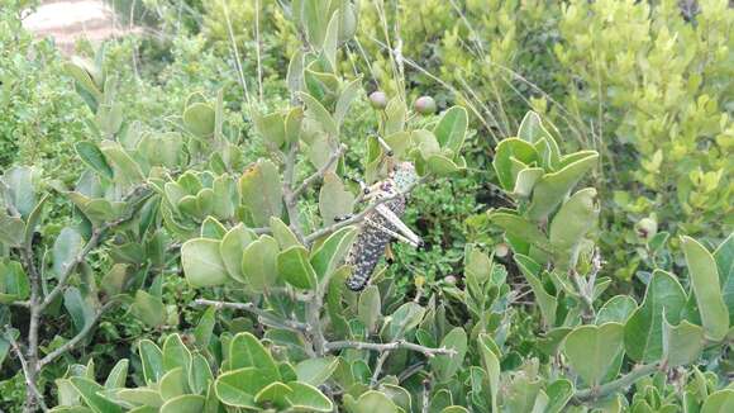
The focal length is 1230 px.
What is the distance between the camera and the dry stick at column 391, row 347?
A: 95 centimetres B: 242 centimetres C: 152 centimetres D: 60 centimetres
D: 60 centimetres

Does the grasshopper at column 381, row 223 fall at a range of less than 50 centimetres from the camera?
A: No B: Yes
A: No

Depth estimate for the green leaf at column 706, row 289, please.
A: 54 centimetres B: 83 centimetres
A: 54 centimetres

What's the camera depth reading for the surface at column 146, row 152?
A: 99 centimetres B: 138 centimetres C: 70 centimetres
C: 70 centimetres

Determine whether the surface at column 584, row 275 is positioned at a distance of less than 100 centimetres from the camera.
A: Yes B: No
A: Yes

